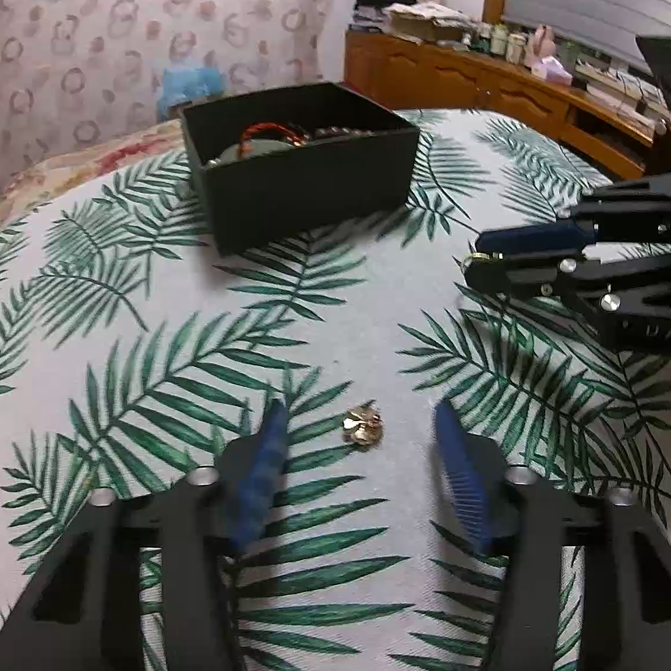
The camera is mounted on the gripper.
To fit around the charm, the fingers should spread 0.6 in.
